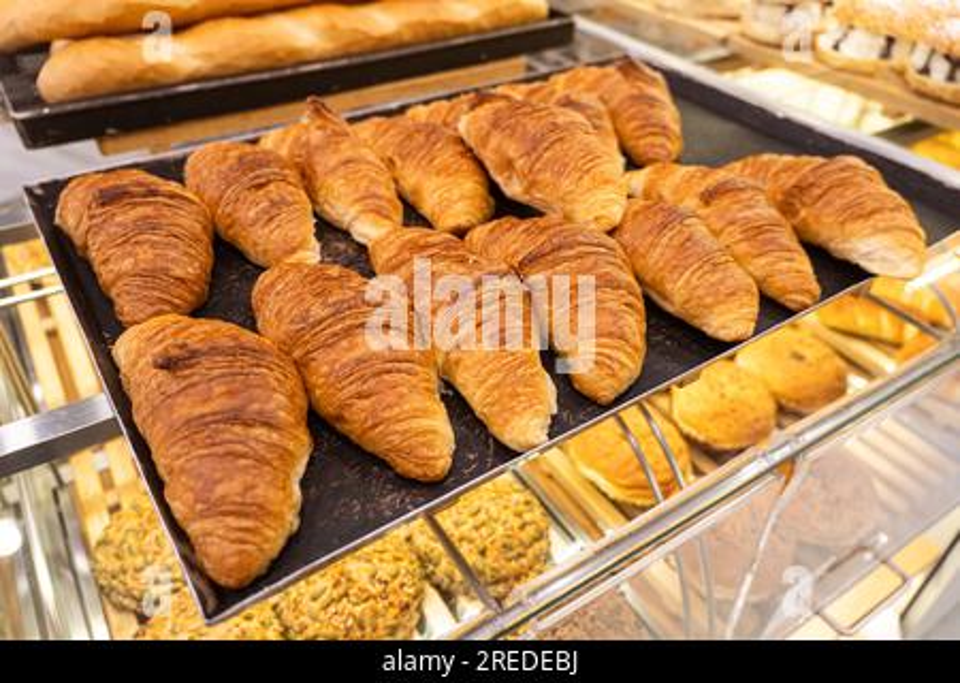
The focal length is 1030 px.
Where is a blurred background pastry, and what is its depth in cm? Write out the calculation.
Pixel: (359, 596)
Edges: (280, 622), (421, 575)
Size in pixels = √((421 - 280)² + (622 - 575)²) = 149 px
Actual size ≈ 9.3 cm
Distance = focal length × actual size / size in pixels = 1030 × 9.3 / 149 = 64.3 cm
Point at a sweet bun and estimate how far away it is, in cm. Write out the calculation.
Pixel: (624, 462)
Edges: (564, 451), (690, 464)
Size in pixels = √((690 - 564)² + (464 - 451)²) = 127 px
Actual size ≈ 9.2 cm
Distance = focal length × actual size / size in pixels = 1030 × 9.2 / 127 = 74.6 cm
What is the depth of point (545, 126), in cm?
66.0
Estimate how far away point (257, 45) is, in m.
0.79
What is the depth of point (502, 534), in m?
0.68
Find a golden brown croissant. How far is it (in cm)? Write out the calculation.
Pixel: (220, 436)
Edges: (180, 316), (265, 568)
Size in pixels = √((265 - 180)² + (568 - 316)²) = 266 px
Actual size ≈ 12.7 cm
Distance = focal length × actual size / size in pixels = 1030 × 12.7 / 266 = 49.2 cm
